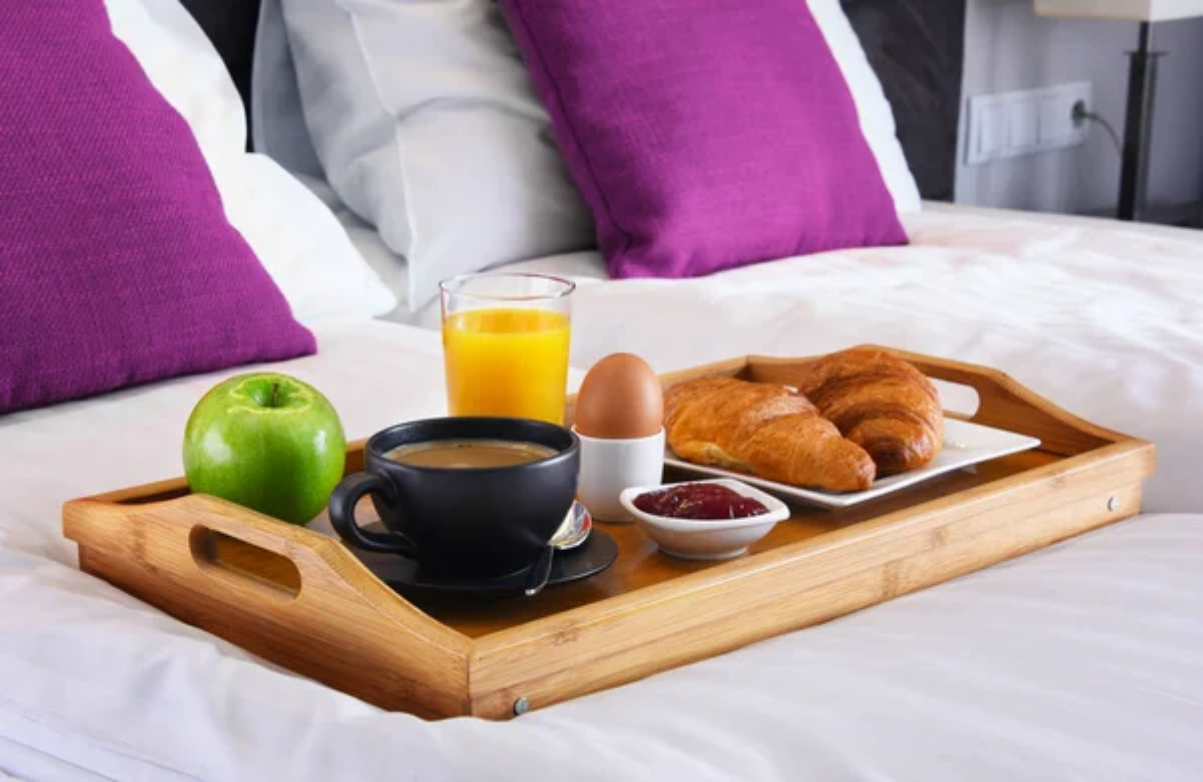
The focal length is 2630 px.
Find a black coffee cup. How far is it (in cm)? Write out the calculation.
Position in the image: (462, 498)
Endpoints: (331, 510), (574, 488)
Apparent size = sqrt((574 - 331)^2 + (510 - 488)^2) = 244 px
Real size: about 12.0 cm
Depth = focal length * real size / apparent size = 2630 * 12.0 / 244 = 129.3 cm
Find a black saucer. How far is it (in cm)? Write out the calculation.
Position in the image: (494, 586)
Endpoints: (375, 576), (616, 558)
Apparent size = sqrt((616 - 375)^2 + (576 - 558)^2) = 242 px
Real size: about 12.2 cm
Depth = focal length * real size / apparent size = 2630 * 12.2 / 242 = 132.6 cm
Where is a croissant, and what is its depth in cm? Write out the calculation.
Position in the image: (762, 434)
Endpoints: (664, 402), (873, 472)
Apparent size = sqrt((873 - 664)^2 + (472 - 402)^2) = 220 px
Real size: about 12.6 cm
Depth = focal length * real size / apparent size = 2630 * 12.6 / 220 = 150.6 cm
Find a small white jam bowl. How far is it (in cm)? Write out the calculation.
Position in the image: (706, 530)
Endpoints: (636, 522), (786, 518)
Apparent size = sqrt((786 - 636)^2 + (522 - 518)^2) = 150 px
Real size: about 7.8 cm
Depth = focal length * real size / apparent size = 2630 * 7.8 / 150 = 136.8 cm
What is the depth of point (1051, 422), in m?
1.63
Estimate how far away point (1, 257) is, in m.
1.68
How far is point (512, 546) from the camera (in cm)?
130.1
